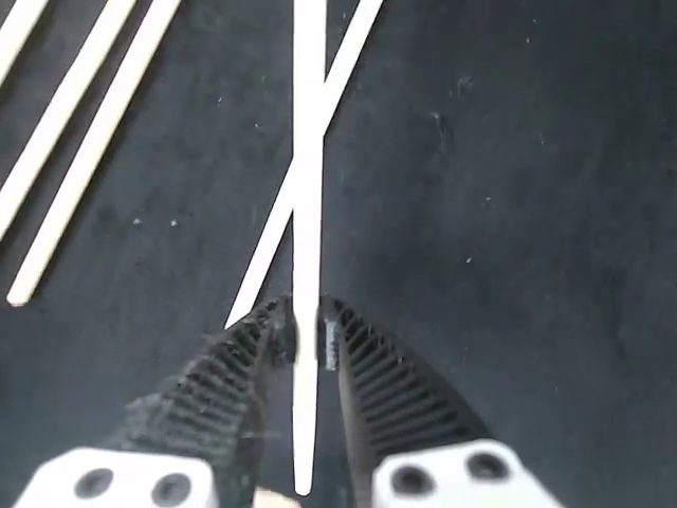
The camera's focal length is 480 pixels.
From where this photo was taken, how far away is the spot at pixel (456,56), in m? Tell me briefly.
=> The spot at pixel (456,56) lies at roughly 0.154 metres from the camera.
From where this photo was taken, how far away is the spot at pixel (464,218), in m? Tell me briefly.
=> The spot at pixel (464,218) lies at roughly 0.164 metres from the camera.
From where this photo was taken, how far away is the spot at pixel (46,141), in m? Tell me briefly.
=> The spot at pixel (46,141) lies at roughly 0.146 metres from the camera.
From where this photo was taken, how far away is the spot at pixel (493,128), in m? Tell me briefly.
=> The spot at pixel (493,128) lies at roughly 0.159 metres from the camera.
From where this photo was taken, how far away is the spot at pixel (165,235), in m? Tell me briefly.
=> The spot at pixel (165,235) lies at roughly 0.157 metres from the camera.
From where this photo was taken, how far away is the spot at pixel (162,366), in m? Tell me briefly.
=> The spot at pixel (162,366) lies at roughly 0.165 metres from the camera.
